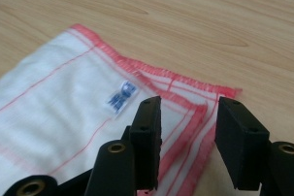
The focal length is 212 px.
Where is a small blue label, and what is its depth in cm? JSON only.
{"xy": [122, 99], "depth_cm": 14.9}
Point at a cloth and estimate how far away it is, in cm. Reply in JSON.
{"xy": [50, 110], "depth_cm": 14.8}
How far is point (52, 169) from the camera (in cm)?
12.6
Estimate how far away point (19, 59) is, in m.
0.174
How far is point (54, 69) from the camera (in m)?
0.163
